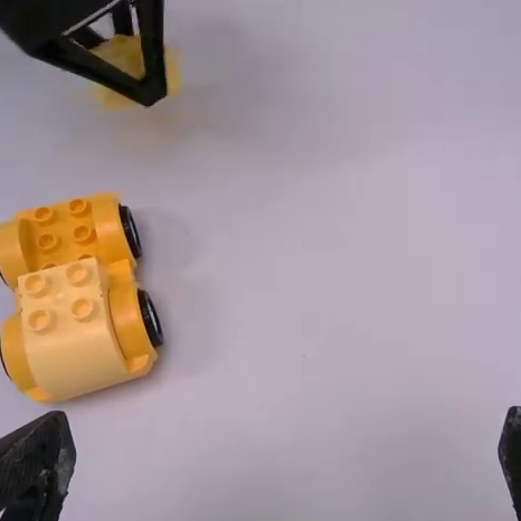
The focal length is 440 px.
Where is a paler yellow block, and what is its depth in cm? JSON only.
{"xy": [84, 334], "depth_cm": 16.8}
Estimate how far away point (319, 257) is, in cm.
23.2
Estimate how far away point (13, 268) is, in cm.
19.1
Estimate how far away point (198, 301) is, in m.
0.218
